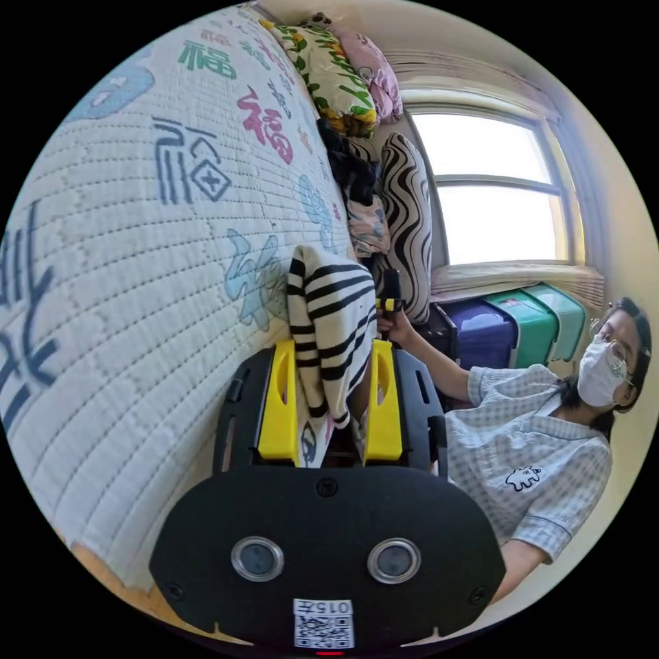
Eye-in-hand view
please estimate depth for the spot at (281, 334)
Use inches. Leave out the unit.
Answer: 6.4
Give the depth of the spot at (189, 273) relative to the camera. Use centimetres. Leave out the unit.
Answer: 8.1
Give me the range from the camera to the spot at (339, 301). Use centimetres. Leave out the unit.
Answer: 15.3
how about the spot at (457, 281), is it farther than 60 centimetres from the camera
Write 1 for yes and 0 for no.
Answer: 1
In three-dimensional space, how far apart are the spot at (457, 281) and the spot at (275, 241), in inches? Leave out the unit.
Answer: 49.5
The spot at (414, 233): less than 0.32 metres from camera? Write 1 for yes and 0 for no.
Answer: 0
